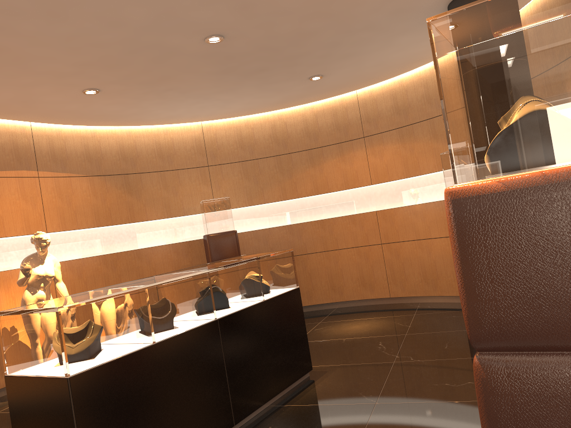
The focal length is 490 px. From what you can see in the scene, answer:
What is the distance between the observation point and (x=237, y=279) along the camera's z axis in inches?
155

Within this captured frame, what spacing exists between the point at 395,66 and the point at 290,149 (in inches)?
88.1

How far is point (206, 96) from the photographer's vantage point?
21.6 ft

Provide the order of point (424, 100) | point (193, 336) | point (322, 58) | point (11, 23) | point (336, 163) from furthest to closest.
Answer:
point (336, 163) → point (424, 100) → point (322, 58) → point (11, 23) → point (193, 336)

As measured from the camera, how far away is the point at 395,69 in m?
6.72

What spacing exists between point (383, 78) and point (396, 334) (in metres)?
3.61

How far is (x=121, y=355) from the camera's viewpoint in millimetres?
2905

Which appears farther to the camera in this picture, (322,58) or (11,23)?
(322,58)

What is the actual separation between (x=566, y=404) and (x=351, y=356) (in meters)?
3.97

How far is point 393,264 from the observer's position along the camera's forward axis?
24.6 feet

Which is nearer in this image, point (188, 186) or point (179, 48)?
point (179, 48)

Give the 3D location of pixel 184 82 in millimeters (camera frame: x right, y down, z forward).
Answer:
(-1193, -1554, 5828)

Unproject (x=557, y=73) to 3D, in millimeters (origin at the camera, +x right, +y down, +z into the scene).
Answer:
(716, -368, 1299)

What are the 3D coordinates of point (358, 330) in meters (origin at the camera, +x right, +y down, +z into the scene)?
(0.93, 1.47, 6.24)

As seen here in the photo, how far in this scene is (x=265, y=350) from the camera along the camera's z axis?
13.5 ft

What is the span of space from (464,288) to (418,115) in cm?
598

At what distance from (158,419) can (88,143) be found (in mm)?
5148

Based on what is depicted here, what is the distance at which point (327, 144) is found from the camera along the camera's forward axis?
25.9ft

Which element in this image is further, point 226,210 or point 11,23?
point 226,210

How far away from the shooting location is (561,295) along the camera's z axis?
1289mm

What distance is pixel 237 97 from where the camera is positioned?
22.5 ft

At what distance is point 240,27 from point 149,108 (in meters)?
2.65

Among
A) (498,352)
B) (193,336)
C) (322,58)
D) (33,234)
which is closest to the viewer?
(498,352)
